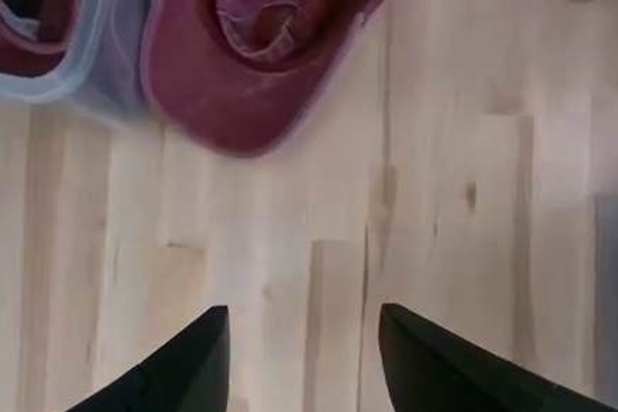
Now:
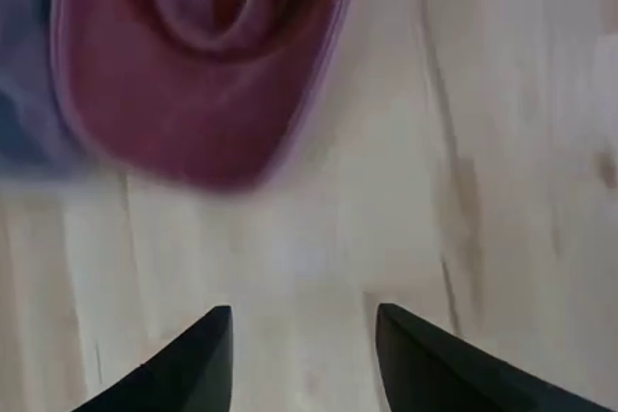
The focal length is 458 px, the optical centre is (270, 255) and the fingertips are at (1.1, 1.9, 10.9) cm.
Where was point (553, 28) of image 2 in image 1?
[458, 102]
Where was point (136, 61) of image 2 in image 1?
[196, 52]
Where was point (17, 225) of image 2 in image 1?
[72, 142]
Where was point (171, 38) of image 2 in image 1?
[224, 44]
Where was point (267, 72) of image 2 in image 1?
[283, 82]
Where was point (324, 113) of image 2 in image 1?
[313, 118]
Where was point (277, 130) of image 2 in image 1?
[281, 122]
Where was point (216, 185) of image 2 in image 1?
[232, 149]
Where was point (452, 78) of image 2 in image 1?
[395, 116]
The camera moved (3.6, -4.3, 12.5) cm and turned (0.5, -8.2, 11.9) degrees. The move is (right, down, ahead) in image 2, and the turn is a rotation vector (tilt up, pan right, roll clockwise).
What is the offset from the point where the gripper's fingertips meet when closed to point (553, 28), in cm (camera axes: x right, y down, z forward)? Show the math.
In image 1: (458, 102)
Lens distortion: small
With the camera's turn undone = (458, 102) rotated by (-0.5, 8.2, -11.9) degrees = (500, 51)
Parallax in x = 500 − 553 = -53 px
Pixels from centre = 500 − 270 = 230 px
Depth = (focal length × move right − pixels from centre × move ahead) ÷ parallax = (458 × 3.6 − 230 × 12.5) ÷ (-53) = (1648.8 − 2875) ÷ (-53) = -1226.2 ÷ (-53) = 23.1 cm
Right of the camera ≈ 14.4 cm
Down from the camera ≈ -11.6 cm
Offset = (right, down, depth) − fingertips = (14.4, -11.6, 23.1) − (1.1, 1.9, 10.9) = (13.3, -13.5, 12.2) cm
Would closing now pinch that exact spot? no
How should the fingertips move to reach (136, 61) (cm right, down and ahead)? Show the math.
In image 1: (196, 52)
Lens distortion: small
With the camera's turn undone = (196, 52) rotated by (-0.5, 8.2, -11.9) degrees = (223, 73)
Parallax in x = 223 − 136 = 87 px
Pixels from centre = 223 − 270 = -47 px
Depth = (focal length × move right − pixels from centre × move ahead) ÷ parallax = (458 × 3.6 − (-47) × 12.5) ÷ 87 = (1648.8 − (-587.5)) ÷ 87 = 2236.3 ÷ 87 = 25.7 cm
Right of the camera = (x − centre x) × depth ÷ focal length = (136 − 270) × 25.7 ÷ 458 = -7.5 cm
Down from the camera = (y − centre y) × depth ÷ focal length = (61 − 255) × 25.7 ÷ 458 = -10.9 cm
Offset = (right, down, depth) − fingertips = (-7.5, -10.9, 25.7) − (1.1, 1.9, 10.9) = (-8.6, -12.8, 14.8) cm
Would closing now pinch that exact spot? no
